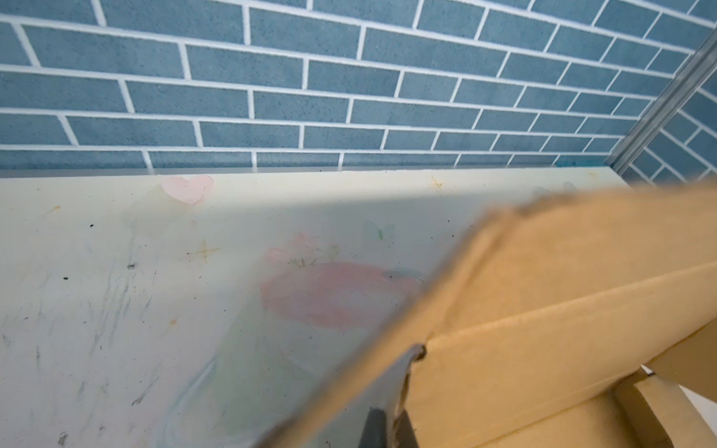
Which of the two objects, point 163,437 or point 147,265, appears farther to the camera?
point 147,265

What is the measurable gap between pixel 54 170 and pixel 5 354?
23.1 cm

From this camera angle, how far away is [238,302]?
31.6cm

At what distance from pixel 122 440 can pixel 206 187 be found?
0.25m

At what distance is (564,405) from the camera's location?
0.26 meters

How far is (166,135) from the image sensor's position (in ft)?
1.37

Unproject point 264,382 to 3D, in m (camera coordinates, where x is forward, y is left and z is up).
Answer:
(0.271, 0.077, -0.124)

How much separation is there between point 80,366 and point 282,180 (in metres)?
0.26

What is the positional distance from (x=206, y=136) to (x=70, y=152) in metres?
0.14

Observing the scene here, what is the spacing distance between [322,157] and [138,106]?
224 mm

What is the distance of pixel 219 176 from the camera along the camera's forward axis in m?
0.42

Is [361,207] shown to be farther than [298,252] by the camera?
Yes

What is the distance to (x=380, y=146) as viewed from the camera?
511mm

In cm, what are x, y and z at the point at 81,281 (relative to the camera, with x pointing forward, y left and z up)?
(30.6, 24.4, -4.8)

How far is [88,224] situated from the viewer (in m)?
0.34

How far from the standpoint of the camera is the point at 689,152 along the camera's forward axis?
0.59 m

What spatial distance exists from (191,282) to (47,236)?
13.9 centimetres

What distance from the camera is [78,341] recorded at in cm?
27.3

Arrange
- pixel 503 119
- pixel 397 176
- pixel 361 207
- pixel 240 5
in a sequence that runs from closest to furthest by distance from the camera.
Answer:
pixel 240 5 → pixel 361 207 → pixel 397 176 → pixel 503 119

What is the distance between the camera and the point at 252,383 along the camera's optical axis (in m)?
0.27

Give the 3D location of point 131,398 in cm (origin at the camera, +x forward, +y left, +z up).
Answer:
(25.2, 16.9, -12.2)

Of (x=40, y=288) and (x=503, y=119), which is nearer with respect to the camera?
(x=40, y=288)

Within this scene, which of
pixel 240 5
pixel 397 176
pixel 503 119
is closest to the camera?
pixel 240 5
